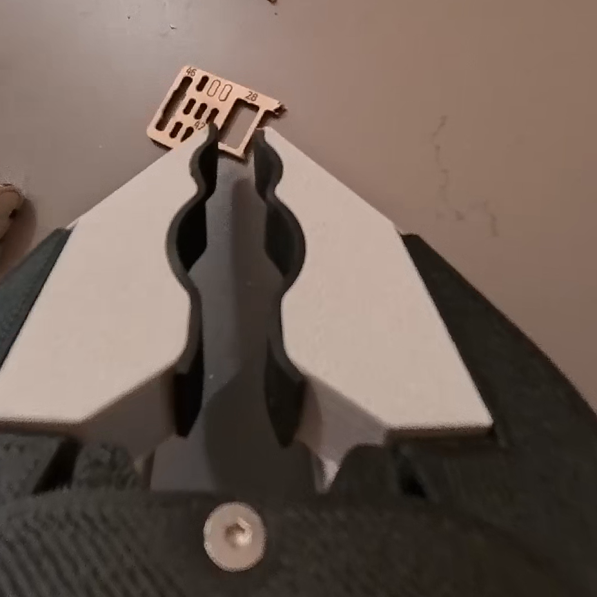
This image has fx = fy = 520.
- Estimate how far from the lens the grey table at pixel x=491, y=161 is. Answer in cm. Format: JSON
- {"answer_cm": 14.8}
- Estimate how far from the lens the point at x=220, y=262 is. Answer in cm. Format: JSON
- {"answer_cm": 15.6}
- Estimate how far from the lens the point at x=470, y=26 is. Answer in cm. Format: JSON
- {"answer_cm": 15.2}
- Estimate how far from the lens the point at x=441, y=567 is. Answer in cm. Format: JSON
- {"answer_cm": 5.7}
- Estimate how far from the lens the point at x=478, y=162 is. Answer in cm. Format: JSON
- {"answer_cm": 14.8}
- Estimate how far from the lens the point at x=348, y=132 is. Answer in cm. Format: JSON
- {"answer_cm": 15.4}
